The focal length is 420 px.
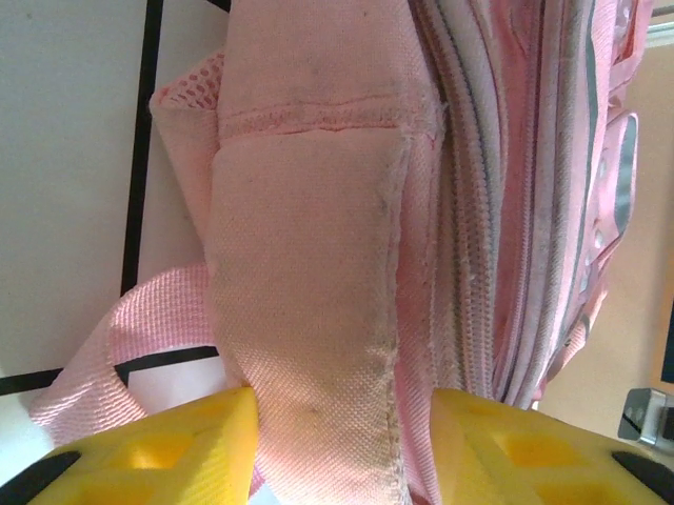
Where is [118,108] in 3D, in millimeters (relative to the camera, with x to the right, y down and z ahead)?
(-51, -34, 97)

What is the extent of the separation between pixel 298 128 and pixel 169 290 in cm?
4.9

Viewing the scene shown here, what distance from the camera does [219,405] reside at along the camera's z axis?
8.0cm

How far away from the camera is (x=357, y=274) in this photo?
0.08 m

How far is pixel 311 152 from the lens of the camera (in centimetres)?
8.5

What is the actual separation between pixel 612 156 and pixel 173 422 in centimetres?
39.2

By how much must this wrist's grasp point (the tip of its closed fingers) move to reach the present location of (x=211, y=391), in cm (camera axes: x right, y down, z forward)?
(-3.9, 0.7, 3.2)

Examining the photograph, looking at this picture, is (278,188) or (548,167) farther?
(548,167)

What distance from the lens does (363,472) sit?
8.7 cm

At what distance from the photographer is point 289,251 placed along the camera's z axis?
0.09 m

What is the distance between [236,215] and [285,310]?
23 millimetres

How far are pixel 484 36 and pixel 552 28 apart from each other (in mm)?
32

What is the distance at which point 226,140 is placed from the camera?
0.306 ft

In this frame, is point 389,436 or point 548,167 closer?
point 389,436

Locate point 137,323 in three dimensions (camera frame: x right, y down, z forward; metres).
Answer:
(-0.046, 0.016, 0.097)

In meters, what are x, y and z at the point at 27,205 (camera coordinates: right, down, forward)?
(-0.064, -0.010, 0.086)

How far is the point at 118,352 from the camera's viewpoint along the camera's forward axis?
9.6cm

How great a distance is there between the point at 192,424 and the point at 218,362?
0.06 meters

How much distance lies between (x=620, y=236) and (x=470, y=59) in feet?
1.23

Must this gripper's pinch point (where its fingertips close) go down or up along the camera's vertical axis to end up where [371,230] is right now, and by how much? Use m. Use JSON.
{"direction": "up", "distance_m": 0.039}

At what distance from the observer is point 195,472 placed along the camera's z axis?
5.9cm

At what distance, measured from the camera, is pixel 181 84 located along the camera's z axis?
99 mm

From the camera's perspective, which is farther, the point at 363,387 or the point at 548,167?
the point at 548,167

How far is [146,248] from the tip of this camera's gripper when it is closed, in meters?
0.06

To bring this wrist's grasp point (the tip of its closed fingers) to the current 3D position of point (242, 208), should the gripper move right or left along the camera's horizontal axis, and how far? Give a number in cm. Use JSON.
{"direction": "left", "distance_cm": 2.1}
